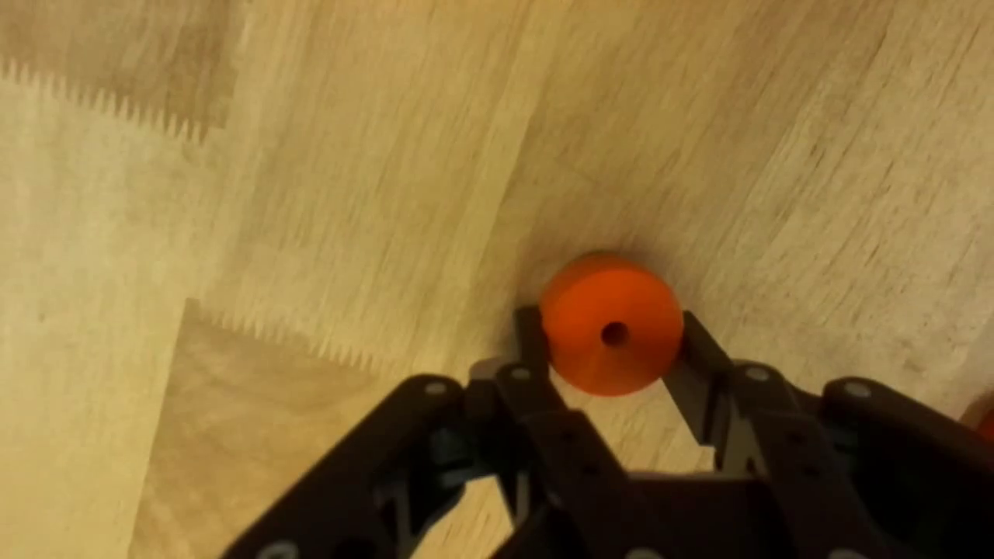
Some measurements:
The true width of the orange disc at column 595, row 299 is 4 centimetres.
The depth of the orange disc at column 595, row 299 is 15 centimetres.
